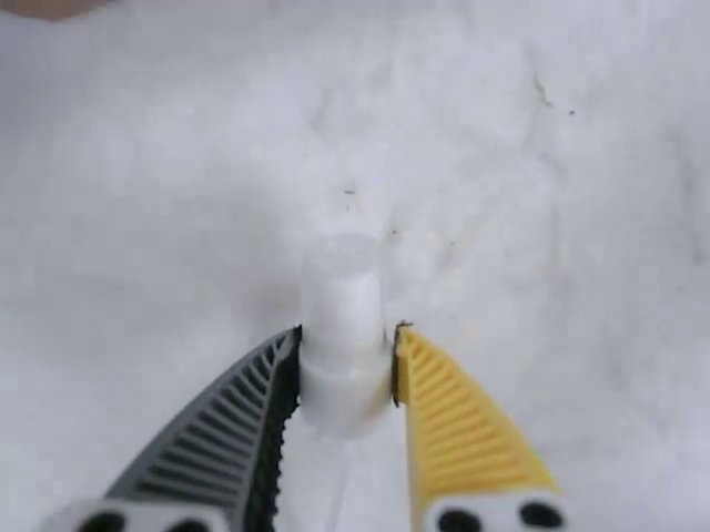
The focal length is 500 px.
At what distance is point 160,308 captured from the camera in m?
0.16

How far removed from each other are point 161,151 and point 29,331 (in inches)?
2.84

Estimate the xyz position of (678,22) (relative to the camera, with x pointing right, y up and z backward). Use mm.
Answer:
(89, 68, -138)

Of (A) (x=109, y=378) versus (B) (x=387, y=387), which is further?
(A) (x=109, y=378)

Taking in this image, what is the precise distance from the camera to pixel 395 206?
0.15m

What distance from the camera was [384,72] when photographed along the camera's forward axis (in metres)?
0.14

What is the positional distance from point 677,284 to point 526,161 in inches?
2.57

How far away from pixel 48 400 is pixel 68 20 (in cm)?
11.6

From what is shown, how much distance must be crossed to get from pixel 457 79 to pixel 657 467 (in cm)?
15.2

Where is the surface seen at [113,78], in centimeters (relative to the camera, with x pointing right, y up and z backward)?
(-6.6, 5.2, -13.8)

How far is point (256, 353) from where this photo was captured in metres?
0.12

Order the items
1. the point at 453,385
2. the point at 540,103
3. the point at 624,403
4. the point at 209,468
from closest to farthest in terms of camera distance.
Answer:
the point at 209,468
the point at 453,385
the point at 540,103
the point at 624,403

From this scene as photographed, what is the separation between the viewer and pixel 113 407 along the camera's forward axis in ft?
0.54

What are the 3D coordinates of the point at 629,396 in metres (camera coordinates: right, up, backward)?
(0.093, -0.044, -0.171)

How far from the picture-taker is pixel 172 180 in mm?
146

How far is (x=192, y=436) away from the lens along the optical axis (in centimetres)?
9.2

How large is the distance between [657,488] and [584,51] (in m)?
0.15

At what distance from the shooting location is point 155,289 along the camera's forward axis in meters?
0.15

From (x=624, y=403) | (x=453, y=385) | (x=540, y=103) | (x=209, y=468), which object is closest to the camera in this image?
(x=209, y=468)

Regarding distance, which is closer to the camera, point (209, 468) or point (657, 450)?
point (209, 468)

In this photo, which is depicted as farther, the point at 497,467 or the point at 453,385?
the point at 453,385

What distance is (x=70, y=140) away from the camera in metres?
0.14

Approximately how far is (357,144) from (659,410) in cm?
13.7
